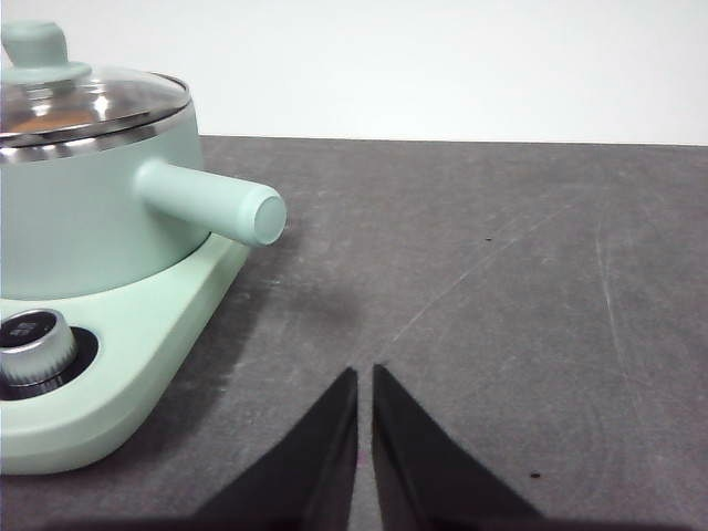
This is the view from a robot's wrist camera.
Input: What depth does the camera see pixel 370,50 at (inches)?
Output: about 26.0 inches
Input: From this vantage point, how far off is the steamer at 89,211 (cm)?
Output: about 26.5 centimeters
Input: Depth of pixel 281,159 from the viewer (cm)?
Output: about 65.5 centimeters
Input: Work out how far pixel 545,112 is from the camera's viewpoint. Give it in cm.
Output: about 67.6 centimeters
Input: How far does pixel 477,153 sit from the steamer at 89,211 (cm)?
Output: about 52.0 centimeters
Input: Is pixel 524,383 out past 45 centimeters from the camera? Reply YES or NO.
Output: NO
